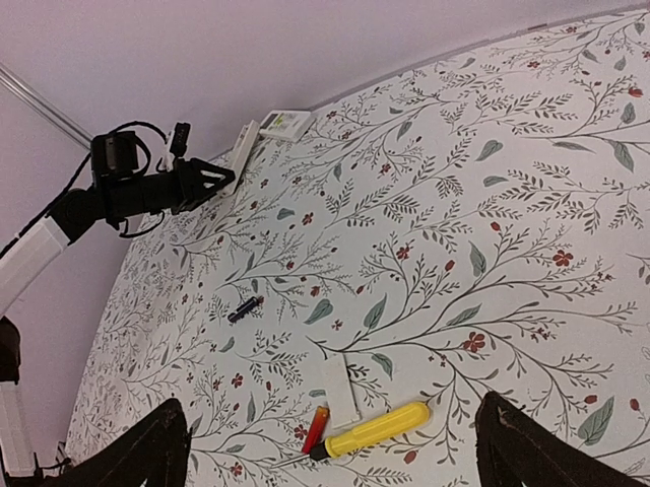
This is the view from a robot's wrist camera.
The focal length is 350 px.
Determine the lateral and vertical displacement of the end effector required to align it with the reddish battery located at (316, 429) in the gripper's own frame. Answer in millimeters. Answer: It's 9 mm left and 158 mm down.
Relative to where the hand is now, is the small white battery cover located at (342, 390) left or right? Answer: Right, that's it.
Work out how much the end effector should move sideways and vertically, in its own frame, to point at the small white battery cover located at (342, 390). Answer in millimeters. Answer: You'd move 12 mm right and 135 mm down.
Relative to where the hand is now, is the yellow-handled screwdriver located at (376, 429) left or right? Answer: Right, that's it.
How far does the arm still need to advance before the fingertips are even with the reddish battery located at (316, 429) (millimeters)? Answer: Looks like 101 mm.
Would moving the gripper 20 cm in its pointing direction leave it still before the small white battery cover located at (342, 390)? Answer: no
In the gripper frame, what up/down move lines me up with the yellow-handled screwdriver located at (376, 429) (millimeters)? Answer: Move 125 mm down.
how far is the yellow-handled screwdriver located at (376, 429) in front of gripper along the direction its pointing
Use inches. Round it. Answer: Something like 3 in.
